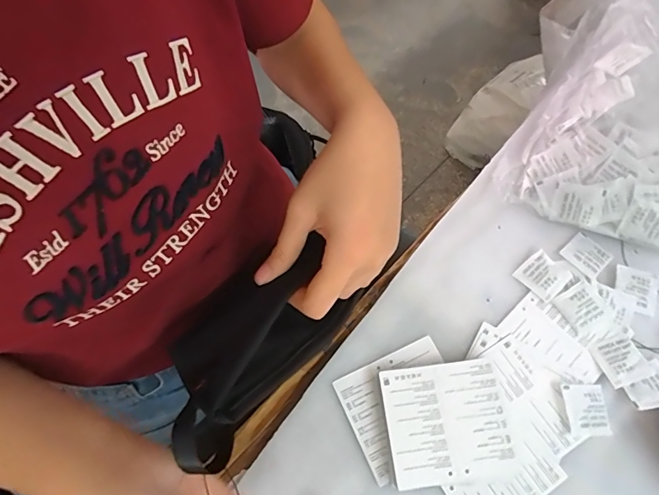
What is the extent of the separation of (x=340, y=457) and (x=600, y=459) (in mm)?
218

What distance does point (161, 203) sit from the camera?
0.863 feet

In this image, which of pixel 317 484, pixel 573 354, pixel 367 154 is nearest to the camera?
pixel 367 154

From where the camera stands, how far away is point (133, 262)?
0.269 metres

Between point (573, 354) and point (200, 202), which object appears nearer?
point (200, 202)

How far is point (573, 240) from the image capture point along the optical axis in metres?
0.441

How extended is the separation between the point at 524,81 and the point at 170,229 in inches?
47.06

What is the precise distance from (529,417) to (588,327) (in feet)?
0.343

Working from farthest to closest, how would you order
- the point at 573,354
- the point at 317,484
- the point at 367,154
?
the point at 573,354, the point at 317,484, the point at 367,154

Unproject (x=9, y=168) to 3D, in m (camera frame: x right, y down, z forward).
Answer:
(-0.152, -0.038, 0.206)

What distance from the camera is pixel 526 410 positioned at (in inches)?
14.77

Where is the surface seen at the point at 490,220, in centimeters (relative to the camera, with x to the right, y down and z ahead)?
(16.8, -2.8, 45.2)

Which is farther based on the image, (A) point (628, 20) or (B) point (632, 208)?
(A) point (628, 20)

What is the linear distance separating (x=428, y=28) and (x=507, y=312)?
1.595 m

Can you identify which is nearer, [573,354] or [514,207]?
[573,354]

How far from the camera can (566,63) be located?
1.701 feet

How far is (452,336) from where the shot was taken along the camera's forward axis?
40.4 centimetres

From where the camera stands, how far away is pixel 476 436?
1.159 ft

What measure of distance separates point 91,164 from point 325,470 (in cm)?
29.0

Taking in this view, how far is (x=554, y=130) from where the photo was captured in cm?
46.2

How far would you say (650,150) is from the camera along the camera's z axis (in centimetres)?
40.5

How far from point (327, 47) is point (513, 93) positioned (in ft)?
3.360

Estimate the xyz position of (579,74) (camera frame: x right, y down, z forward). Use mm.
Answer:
(283, -196, 490)
